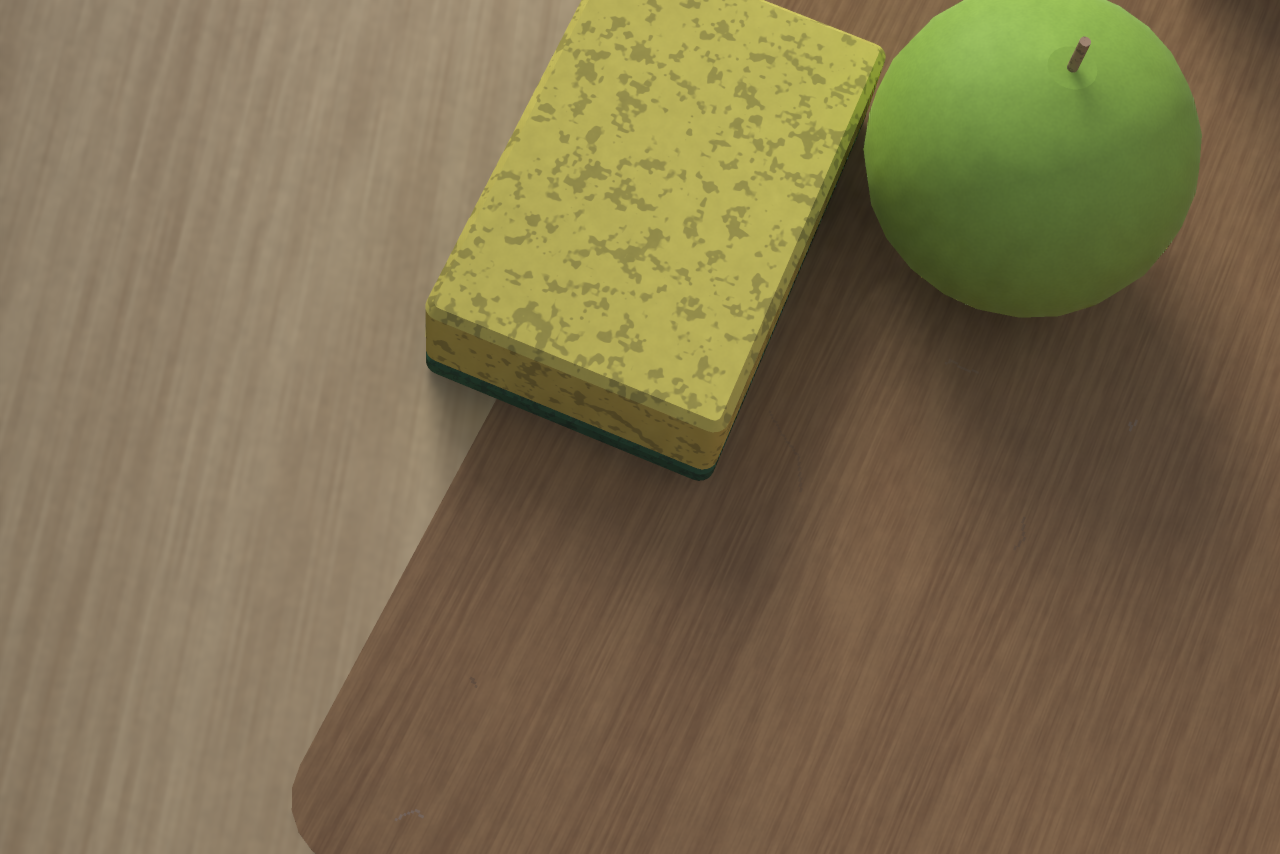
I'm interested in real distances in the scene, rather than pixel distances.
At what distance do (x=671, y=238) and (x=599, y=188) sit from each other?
0.068 ft

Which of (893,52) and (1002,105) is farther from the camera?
(893,52)

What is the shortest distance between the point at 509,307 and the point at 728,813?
122mm

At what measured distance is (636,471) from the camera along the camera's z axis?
0.49m

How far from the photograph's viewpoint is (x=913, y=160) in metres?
0.47

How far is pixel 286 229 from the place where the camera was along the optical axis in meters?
0.51

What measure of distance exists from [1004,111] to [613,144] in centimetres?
9.1

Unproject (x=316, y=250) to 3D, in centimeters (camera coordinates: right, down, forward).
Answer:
(-7.8, -4.3, 51.0)

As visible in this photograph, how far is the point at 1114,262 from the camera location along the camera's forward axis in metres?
0.47

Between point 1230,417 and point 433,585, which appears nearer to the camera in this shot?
point 433,585

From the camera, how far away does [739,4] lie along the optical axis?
51.1cm

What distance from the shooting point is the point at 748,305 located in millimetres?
478

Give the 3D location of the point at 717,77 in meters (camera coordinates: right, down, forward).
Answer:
(0.018, -0.083, 0.502)

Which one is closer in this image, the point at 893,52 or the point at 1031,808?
the point at 1031,808

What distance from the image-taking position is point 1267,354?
52.1 centimetres

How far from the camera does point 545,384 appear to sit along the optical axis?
47.9cm

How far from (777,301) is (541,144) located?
0.07 m
